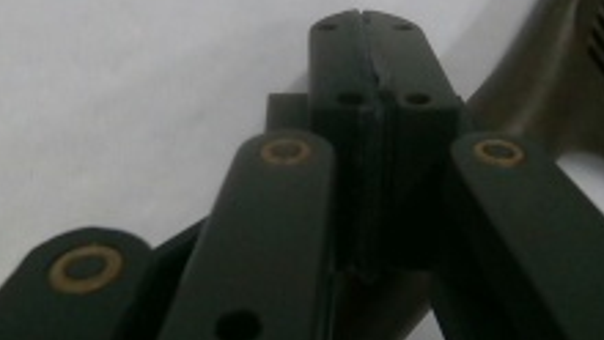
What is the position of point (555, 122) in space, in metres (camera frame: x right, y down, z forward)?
(0.044, -0.008, 0.102)

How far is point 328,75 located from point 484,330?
0.135 ft

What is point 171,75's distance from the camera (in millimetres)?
104

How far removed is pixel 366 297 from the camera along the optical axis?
0.316 ft

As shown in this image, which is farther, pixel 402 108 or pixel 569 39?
pixel 569 39

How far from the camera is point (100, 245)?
0.222ft

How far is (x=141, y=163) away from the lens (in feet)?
0.339

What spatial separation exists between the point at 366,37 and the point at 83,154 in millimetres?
52

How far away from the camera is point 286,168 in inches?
2.98

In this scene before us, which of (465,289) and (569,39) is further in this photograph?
(569,39)

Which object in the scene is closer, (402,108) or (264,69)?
(402,108)

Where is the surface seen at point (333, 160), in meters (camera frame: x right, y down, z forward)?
(0.004, -0.001, 0.078)

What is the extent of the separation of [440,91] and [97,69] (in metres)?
0.059

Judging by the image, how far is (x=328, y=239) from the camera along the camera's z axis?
65 millimetres

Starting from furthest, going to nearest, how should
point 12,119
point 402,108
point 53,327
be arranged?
point 12,119
point 402,108
point 53,327

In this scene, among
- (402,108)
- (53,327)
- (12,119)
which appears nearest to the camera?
(53,327)

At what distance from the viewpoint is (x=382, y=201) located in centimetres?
8.5

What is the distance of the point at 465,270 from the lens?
76 millimetres

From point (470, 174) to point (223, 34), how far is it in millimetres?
53

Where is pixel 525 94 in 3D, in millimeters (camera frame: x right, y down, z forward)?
(38, -13, 100)

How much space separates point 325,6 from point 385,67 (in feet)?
0.084

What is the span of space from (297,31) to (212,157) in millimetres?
27

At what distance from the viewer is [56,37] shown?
10.1 cm
